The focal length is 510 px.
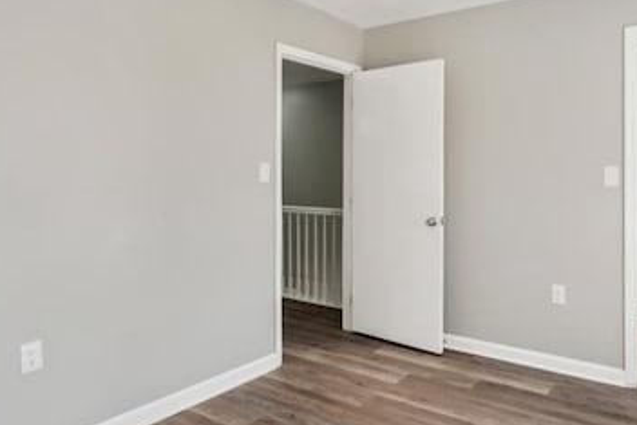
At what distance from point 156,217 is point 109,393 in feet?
2.75

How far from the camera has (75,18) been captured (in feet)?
7.67

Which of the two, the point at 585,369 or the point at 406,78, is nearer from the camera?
the point at 585,369

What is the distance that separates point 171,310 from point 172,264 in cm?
23

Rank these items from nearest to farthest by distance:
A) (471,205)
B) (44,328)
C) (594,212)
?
(44,328)
(594,212)
(471,205)

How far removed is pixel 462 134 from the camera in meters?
3.43

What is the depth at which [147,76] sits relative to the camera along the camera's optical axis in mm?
2604

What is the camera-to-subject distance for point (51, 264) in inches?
92.5

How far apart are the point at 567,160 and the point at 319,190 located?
10.3ft

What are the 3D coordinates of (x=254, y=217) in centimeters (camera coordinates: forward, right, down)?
(320, -37, 2)

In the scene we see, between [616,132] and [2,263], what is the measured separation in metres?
3.10

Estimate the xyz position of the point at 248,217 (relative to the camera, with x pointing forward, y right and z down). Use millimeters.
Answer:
(3165, -400, 23)

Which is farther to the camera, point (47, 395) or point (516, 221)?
point (516, 221)

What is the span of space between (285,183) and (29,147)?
3876mm

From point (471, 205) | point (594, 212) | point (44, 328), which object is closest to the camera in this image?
point (44, 328)

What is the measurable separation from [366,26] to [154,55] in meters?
1.86

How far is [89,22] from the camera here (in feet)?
7.82

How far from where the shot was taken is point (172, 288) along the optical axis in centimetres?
281

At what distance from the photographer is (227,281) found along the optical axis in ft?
10.1

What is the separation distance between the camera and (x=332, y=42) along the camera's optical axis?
3671 mm

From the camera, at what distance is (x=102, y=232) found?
250 centimetres

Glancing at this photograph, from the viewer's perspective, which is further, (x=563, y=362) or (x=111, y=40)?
(x=563, y=362)

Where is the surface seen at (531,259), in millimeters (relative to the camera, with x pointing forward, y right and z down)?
(3163, 1388, 302)
